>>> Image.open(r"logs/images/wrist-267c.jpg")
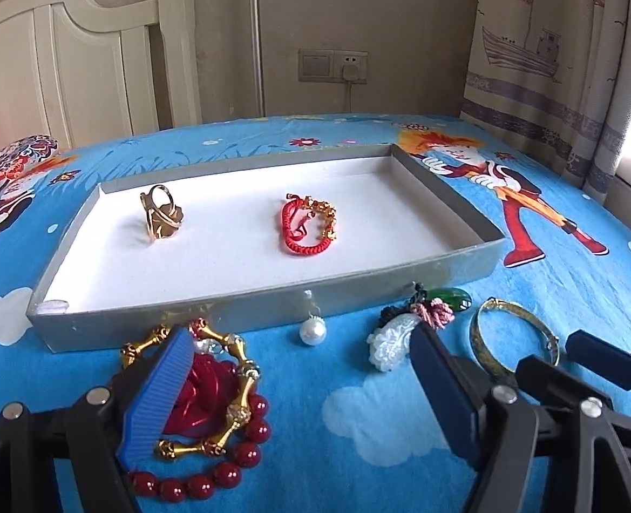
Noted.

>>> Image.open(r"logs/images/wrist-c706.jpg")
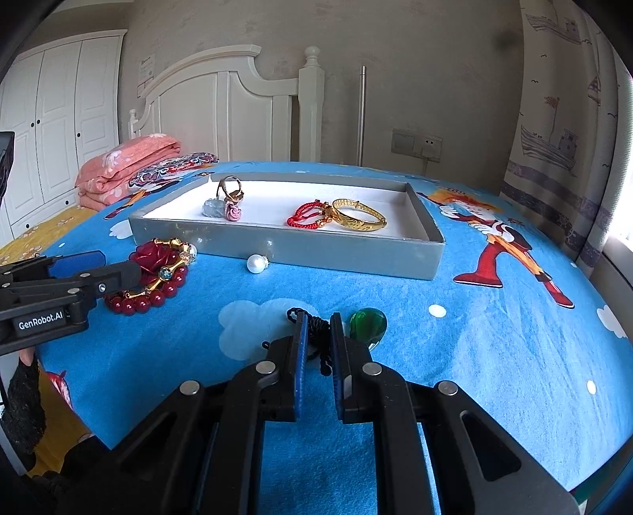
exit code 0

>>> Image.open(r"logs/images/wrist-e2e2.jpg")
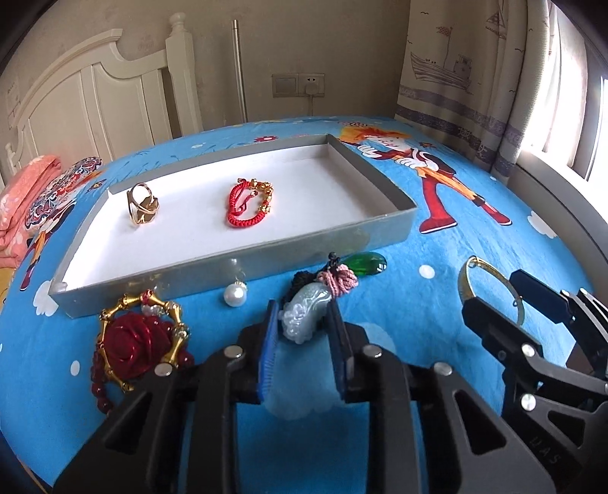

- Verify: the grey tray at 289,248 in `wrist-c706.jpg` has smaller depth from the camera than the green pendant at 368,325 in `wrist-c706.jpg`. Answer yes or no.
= no
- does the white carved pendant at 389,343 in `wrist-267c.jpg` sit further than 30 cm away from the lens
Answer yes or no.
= no
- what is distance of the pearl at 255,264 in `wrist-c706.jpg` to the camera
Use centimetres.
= 17.3
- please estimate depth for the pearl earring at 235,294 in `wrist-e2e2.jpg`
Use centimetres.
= 13.2
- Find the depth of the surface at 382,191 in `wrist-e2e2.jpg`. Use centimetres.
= 19.4
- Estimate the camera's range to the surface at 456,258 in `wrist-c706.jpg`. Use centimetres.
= 20.5
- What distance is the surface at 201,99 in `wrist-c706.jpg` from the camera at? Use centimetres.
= 91.1
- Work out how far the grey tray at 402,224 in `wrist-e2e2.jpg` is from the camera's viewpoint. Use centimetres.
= 15.9
